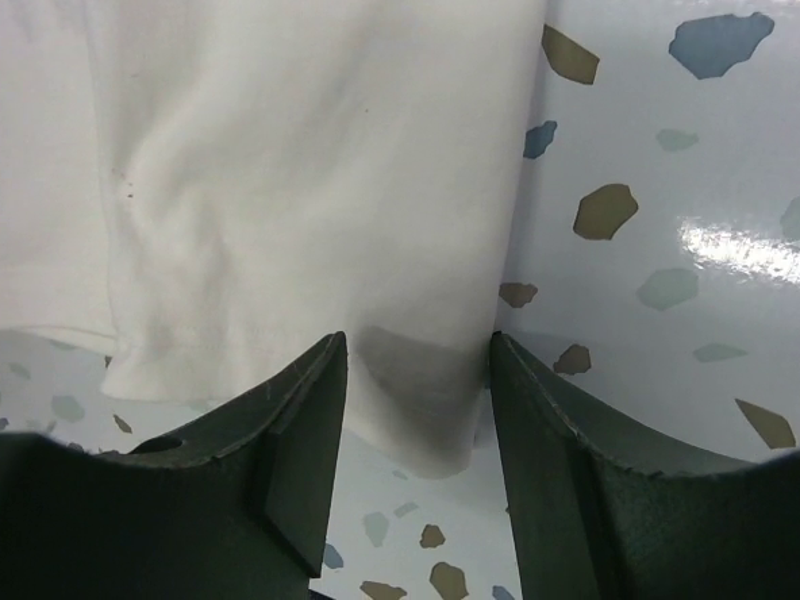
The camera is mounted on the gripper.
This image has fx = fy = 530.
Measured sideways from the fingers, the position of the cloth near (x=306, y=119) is 3.0 cm left.
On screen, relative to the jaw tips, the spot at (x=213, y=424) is lower.
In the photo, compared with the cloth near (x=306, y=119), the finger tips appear lower.
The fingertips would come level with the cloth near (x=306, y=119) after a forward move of 4.3 cm.
